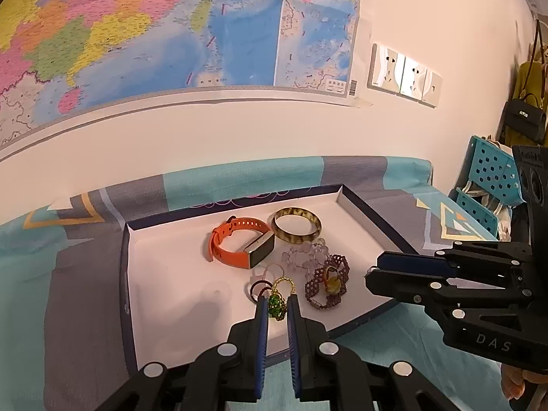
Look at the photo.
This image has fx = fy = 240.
Prompt: What depth would a depth sensor at the camera report for the orange watch (mm)? Format: JSON
Response: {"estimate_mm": 234}

Prompt: How wide does the hand have to open to take the orange watch (mm)? Format: JSON
Response: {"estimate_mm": 68}

Prompt: What is the distance between the green charm seen at x=277, y=307 and the orange watch seen at x=259, y=247, measured point to point (mm)? Format: JSON
Response: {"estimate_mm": 64}

Prompt: What's the range from the camera to the green charm (mm)? Format: JSON
Response: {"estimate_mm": 198}

Prompt: Find the depth of the turquoise crate seen at x=468, y=203. (Unit: mm) Format: JSON
Response: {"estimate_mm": 668}

